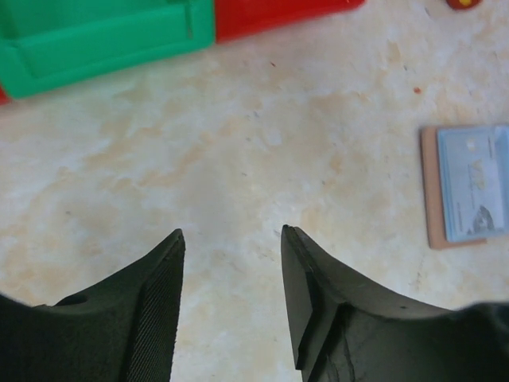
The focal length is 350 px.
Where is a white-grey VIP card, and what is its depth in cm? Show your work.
Location: (476, 200)
Edges: (469, 131), (480, 235)
Size in pixels = √((480 - 469)² + (235 - 131)²) = 105 px
Real size ≈ 9.0 cm
Distance from the camera = focal length · real size / size in pixels = 350 · 9.0 / 105 = 30.0 cm
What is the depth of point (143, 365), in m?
0.079
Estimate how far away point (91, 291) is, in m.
0.082
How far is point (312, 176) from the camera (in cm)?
26.1
